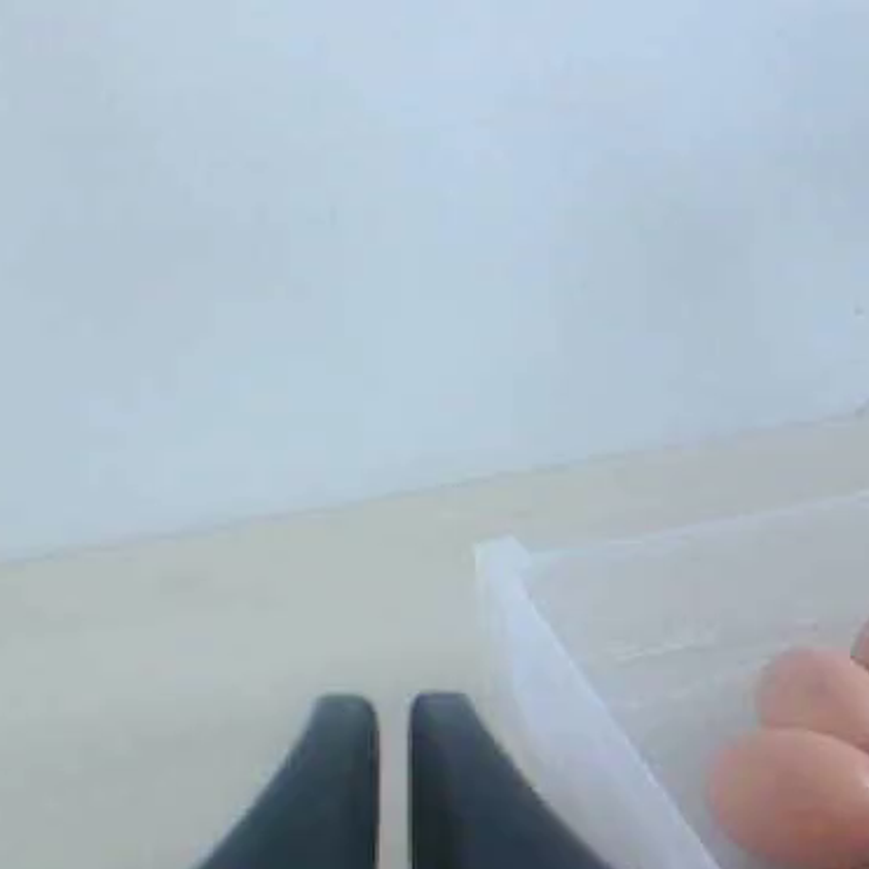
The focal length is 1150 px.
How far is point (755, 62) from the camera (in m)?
0.574
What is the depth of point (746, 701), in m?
0.419
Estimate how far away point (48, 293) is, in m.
0.554
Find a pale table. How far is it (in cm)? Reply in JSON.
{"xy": [5, 774], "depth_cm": 44.9}
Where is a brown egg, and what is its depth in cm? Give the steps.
Pixel: (806, 799)
Opposite edges: (769, 860), (841, 740)
Apparent span = sqrt((841 - 769)^2 + (860 - 740)^2) = 140 px
Physical span: about 4.2 cm
Distance from the camera = focal length * physical span / apparent span = 1150 * 4.2 / 140 = 34.5 cm
